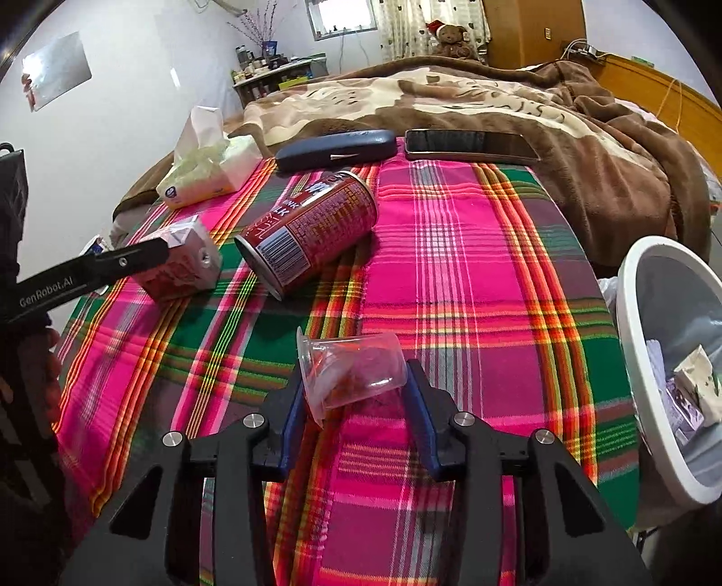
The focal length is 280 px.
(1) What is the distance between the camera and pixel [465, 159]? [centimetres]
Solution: Pixel [465, 159] appears at a camera distance of 25.1cm.
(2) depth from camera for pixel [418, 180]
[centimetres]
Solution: Pixel [418, 180] has a depth from the camera of 23.8cm.
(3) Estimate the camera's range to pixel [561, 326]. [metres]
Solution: Measured from the camera, pixel [561, 326] is 0.123m away.
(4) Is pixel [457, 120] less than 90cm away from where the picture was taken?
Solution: yes
